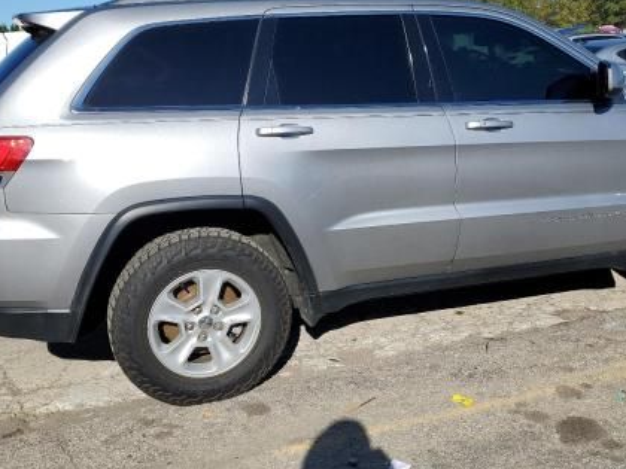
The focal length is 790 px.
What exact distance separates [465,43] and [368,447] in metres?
2.12

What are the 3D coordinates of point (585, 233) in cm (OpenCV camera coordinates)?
(149, -1, 424)

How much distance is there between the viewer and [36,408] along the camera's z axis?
391cm

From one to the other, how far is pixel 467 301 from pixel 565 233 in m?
1.01

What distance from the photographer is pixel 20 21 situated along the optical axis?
3815 millimetres

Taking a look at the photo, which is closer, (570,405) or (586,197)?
(570,405)

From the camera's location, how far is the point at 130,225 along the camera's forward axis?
3.52 metres

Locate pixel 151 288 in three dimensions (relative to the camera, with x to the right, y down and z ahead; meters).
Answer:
(-0.71, 0.24, 3.56)

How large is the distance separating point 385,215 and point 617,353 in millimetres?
1493

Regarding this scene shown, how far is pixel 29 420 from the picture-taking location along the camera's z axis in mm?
3789

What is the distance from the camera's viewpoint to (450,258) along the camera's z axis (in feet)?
13.2

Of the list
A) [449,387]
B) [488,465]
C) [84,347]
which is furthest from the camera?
[84,347]

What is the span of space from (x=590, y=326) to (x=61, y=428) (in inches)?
114

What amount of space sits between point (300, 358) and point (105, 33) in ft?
6.35

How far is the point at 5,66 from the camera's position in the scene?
12.2 ft

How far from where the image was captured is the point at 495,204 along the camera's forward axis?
4.01 metres

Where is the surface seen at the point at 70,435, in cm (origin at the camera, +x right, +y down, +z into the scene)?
(-107, 89, 362)

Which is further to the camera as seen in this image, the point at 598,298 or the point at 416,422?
the point at 598,298

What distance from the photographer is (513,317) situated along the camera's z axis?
4.72 m

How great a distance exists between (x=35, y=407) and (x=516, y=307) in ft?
9.18

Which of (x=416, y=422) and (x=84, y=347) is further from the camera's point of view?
(x=84, y=347)

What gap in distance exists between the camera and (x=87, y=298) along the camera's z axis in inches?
141

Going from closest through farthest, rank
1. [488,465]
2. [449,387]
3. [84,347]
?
1. [488,465]
2. [449,387]
3. [84,347]
